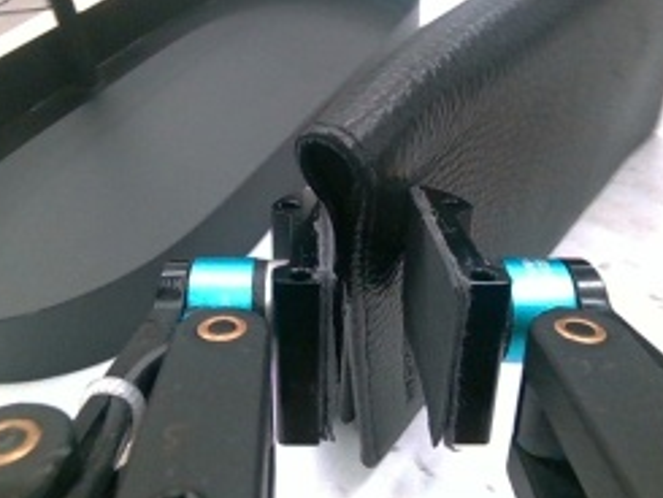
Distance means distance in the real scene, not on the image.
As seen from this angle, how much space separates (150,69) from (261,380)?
28.1 centimetres

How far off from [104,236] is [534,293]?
0.178 metres

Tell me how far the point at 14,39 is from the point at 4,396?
29.0 cm

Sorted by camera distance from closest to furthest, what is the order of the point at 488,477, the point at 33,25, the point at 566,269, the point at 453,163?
1. the point at 566,269
2. the point at 453,163
3. the point at 488,477
4. the point at 33,25

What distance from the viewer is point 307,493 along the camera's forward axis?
0.149 metres

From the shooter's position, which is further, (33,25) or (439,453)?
(33,25)

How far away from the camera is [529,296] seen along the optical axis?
0.080m

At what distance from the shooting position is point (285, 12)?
1.123 feet

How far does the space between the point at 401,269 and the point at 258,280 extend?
31mm

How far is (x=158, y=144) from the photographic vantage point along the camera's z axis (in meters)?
0.256

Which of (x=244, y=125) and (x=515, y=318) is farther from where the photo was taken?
(x=244, y=125)

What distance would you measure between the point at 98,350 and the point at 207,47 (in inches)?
7.93

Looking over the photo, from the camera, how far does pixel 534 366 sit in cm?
7.1

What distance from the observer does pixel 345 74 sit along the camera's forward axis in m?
0.286

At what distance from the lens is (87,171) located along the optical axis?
24.6cm

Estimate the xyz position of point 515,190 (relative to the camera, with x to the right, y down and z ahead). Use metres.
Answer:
(0.048, -0.015, 0.155)

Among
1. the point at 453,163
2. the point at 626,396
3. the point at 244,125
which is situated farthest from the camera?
the point at 244,125

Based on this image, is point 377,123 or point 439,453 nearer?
point 377,123

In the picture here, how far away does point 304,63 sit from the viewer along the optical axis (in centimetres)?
29.8

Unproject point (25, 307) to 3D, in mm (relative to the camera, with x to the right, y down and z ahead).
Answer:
(-103, 20, 195)

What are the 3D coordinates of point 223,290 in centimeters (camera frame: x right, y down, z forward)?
(-1.5, 0.6, 8.4)

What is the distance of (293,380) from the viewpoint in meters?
0.084

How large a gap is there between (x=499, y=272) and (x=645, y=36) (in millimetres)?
153
